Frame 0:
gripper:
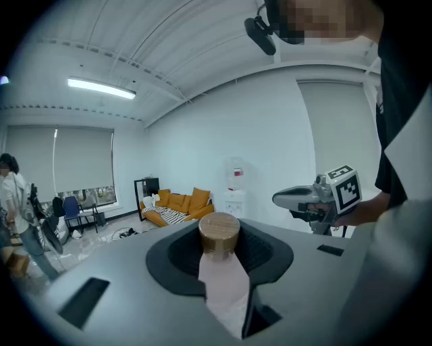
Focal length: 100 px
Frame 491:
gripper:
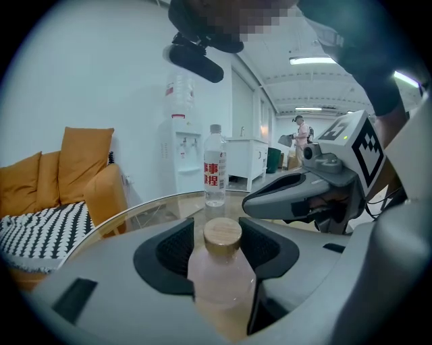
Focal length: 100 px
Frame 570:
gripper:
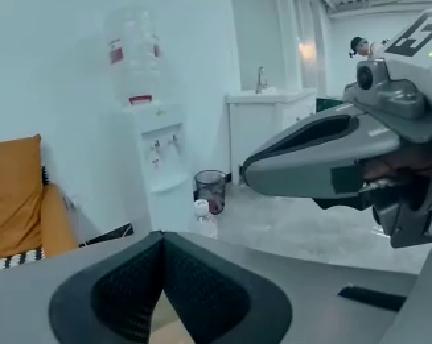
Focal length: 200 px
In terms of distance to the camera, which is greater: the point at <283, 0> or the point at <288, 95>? point at <283, 0>
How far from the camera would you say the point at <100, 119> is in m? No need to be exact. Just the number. 1.0
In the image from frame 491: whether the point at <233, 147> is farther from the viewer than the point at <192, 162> yes
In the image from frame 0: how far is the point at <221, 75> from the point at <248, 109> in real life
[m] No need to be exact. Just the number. 0.9
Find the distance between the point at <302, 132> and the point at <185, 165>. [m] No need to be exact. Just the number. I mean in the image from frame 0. 2.3
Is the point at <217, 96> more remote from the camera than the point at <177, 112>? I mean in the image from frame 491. yes
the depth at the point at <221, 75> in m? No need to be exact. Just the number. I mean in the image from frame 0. 1.5
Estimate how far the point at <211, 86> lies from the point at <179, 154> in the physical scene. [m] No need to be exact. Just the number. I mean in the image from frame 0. 1.7
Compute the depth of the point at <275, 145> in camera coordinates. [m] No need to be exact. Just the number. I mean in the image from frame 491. 5.1
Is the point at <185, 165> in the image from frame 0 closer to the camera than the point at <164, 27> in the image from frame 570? no
